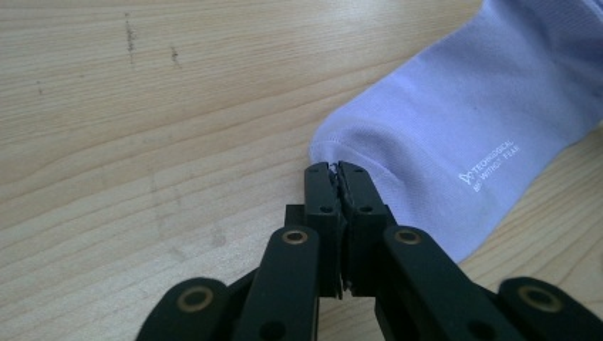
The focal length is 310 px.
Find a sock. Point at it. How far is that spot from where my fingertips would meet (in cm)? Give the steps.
Where the fingertips would meet: at (327, 191), depth: about 11.4 cm
Sock: at (455, 131), depth: about 14.3 cm
Ahead = object depth - fingertip depth = 14.3 - 11.4 = 2.9 cm
Right of the fingertips: about 6.2 cm
Down from the fingertips: about -2.6 cm
Total distance = sqrt(ahead^2 + right^2 + down^2) = sqrt(2.9^2 + 6.2^2 + (-2.6)^2) = 7.3 cm
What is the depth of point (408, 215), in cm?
11.3
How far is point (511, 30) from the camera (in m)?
0.162
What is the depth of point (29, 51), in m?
0.155
